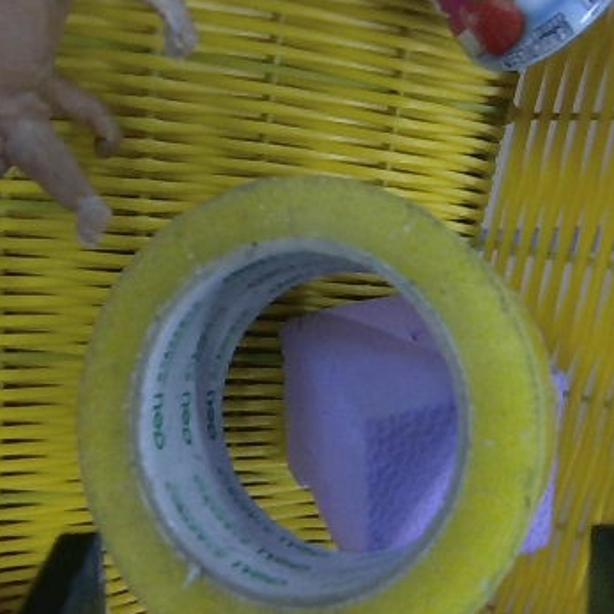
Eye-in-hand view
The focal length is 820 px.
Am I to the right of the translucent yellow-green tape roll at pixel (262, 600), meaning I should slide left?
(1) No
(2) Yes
2
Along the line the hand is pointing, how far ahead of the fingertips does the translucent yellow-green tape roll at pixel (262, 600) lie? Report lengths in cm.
1.6 cm
